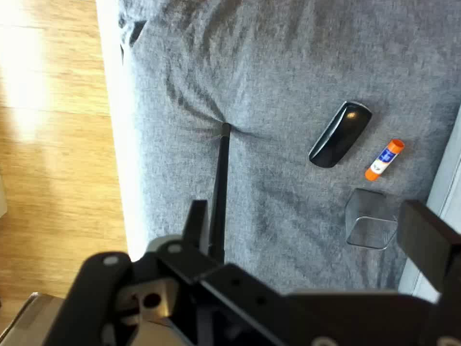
the black case span across - 6.5cm.
3D distance between the black case at x=341, y=134 and the glue stick at x=384, y=159 - 11.4cm.
the black case longest visible dimension - 15.5cm.
